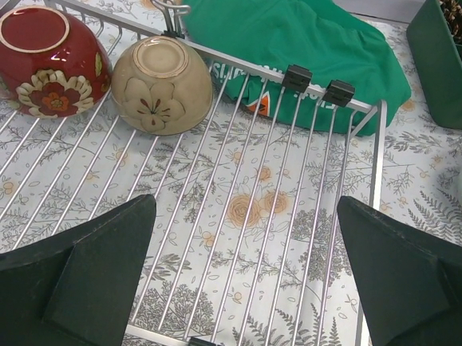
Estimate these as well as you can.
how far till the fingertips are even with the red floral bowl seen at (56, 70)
16.7 centimeters.
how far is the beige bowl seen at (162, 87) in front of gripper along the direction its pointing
16.6 centimeters.
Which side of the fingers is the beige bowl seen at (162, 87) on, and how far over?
Left 8.3 centimeters.
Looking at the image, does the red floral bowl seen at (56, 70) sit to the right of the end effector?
No.
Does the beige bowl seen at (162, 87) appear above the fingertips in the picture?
Yes.
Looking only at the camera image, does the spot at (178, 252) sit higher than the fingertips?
No.
